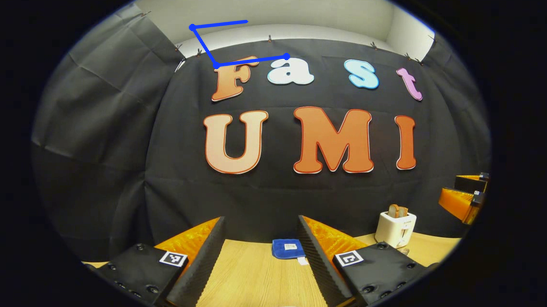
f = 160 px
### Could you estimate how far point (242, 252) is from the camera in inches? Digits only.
20.2

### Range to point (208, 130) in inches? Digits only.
27.0

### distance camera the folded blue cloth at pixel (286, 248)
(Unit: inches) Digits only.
20.6

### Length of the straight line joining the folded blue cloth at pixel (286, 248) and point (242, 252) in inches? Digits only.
7.3

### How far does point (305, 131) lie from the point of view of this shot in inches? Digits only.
25.9

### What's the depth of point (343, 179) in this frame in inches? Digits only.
24.1

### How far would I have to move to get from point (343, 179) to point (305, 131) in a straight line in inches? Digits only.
11.5

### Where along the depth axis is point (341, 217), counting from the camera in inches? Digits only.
23.3

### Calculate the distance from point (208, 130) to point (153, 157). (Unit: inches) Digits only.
13.3

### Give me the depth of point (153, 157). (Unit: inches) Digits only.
24.1

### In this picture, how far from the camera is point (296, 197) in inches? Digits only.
25.0

